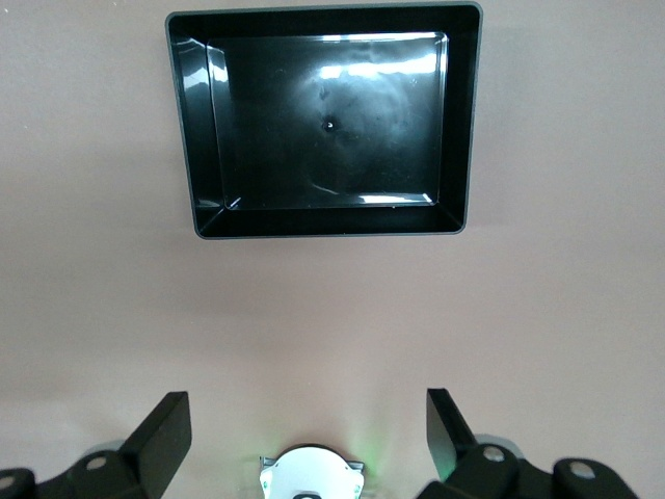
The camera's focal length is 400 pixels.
What's the camera's distance to point <540, 124>? Reply in plain English. 52.2 centimetres from the camera.
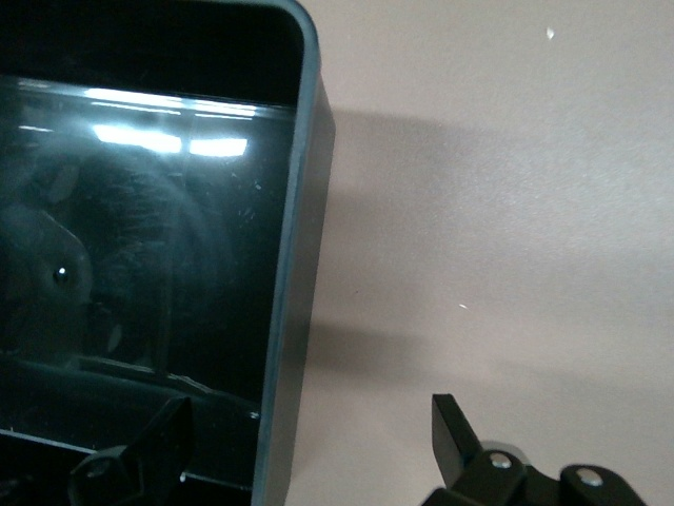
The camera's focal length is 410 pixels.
What's the camera's distance to point <244, 472>? Reply in plain English. 23.9 centimetres from the camera.
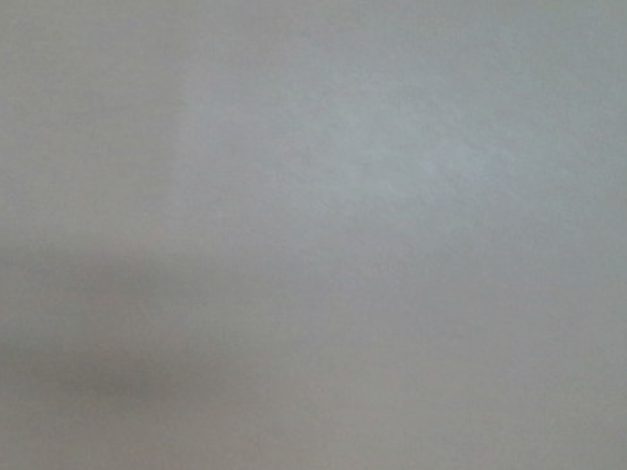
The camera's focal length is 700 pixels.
What's the camera's distance to point <94, 346>? Reply in plain English. 55.0 centimetres from the camera.
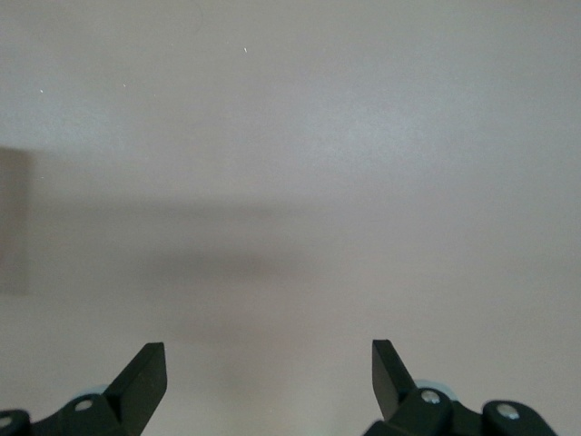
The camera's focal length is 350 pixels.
What's the camera's distance to point <546, 177>? Reply in plain English. 53.4 centimetres from the camera.
